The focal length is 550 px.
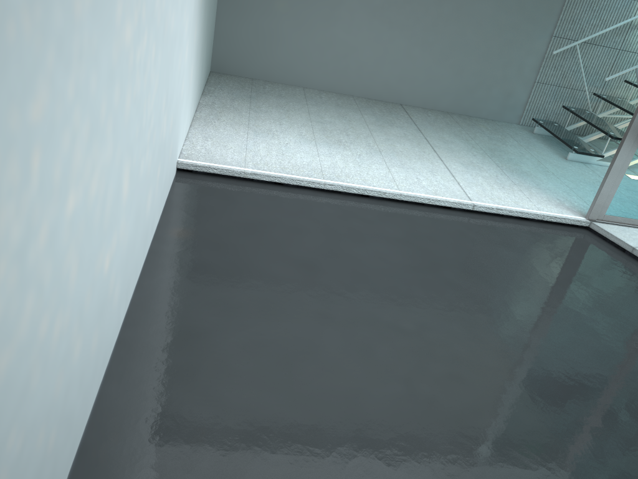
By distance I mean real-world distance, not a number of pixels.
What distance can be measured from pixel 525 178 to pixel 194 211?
2.36 meters

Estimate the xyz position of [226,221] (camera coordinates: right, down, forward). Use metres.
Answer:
(-0.43, 0.00, 2.59)

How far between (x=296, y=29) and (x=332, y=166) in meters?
1.82

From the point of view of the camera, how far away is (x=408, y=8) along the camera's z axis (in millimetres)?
4577

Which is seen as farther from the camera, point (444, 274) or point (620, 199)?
point (620, 199)

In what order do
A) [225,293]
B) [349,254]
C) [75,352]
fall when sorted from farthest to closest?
1. [349,254]
2. [225,293]
3. [75,352]

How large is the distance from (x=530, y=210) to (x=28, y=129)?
3007 millimetres

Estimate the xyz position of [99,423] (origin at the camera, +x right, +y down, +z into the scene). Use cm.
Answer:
(-59, 55, 149)

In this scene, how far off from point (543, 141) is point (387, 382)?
3.59 m

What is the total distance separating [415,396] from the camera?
1810 millimetres

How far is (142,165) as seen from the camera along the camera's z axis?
1.83 m

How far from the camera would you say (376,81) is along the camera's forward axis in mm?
4844

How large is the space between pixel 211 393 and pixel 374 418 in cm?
50

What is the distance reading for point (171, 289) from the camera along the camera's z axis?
206 centimetres

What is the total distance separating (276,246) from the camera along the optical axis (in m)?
2.48

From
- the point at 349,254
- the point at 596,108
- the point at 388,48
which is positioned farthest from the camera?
the point at 596,108

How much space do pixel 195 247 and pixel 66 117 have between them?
55.6 inches

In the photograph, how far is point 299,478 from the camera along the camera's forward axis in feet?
4.78

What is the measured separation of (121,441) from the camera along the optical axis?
145 centimetres

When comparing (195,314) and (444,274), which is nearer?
(195,314)

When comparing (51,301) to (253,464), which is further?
(253,464)

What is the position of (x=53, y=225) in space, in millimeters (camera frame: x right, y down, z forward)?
(-467, 9, 973)

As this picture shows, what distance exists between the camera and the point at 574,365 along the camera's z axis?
6.99 ft
